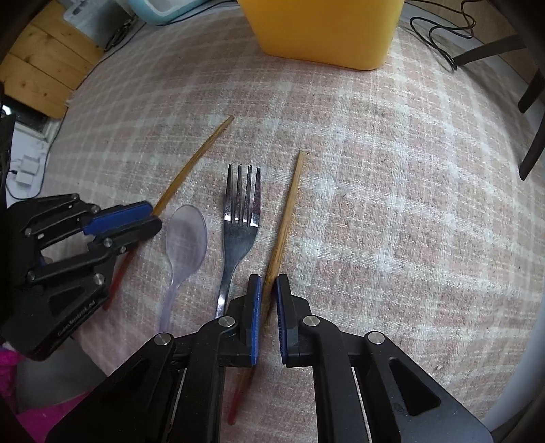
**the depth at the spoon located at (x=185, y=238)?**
143 millimeters

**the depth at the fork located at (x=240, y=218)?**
135 millimeters

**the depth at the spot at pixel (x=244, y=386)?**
123 millimeters

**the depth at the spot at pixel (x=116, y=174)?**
172 millimeters

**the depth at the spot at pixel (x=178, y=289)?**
142 millimeters

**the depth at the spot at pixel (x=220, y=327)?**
75 millimeters

